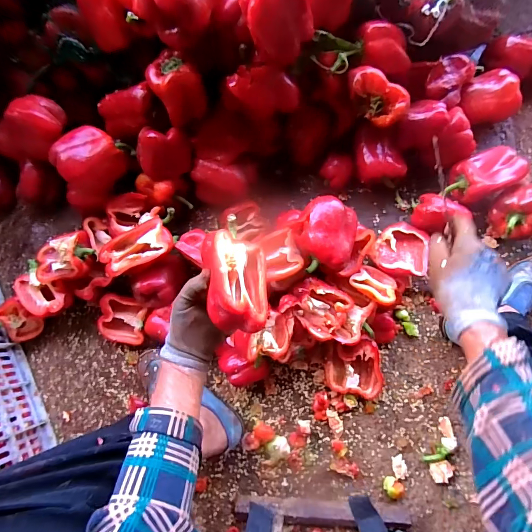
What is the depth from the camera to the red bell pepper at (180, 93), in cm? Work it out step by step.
Opposite edges: (160, 54), (199, 120)
Real span across the line of sight ~ 12.4 cm
Apparent span = sqrt((199 - 160)**2 + (120 - 54)**2) = 77 px
Focal length ~ 360 px
Depth = focal length * real span / apparent span = 360 * 12.4 / 77 = 58.0 cm
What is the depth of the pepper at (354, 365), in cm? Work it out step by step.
Opposite edges: (366, 337), (367, 400)
Real span across the line of sight ~ 11.3 cm
Apparent span = sqrt((367 - 366)**2 + (400 - 337)**2) = 63 px
Depth = focal length * real span / apparent span = 360 * 11.3 / 63 = 64.6 cm
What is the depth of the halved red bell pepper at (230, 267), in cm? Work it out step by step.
Opposite edges: (232, 215), (238, 330)
Real span across the line of sight ~ 14.0 cm
Apparent span = sqrt((238 - 232)**2 + (330 - 215)**2) = 115 px
Depth = focal length * real span / apparent span = 360 * 14.0 / 115 = 43.8 cm
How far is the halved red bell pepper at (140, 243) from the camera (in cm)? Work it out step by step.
Opposite edges: (104, 268), (170, 233)
Real span across the line of sight ~ 13.3 cm
Apparent span = sqrt((170 - 104)**2 + (268 - 233)**2) = 75 px
Depth = focal length * real span / apparent span = 360 * 13.3 / 75 = 63.8 cm
